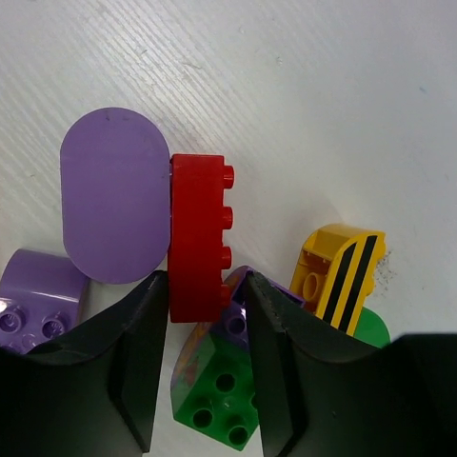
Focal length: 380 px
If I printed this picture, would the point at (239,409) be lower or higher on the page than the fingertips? lower
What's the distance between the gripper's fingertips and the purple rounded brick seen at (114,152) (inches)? about 2.5 inches
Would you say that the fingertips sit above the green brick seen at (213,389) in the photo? yes
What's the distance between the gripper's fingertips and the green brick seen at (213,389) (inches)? about 1.6 inches
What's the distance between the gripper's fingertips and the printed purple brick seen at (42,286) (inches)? about 2.5 inches
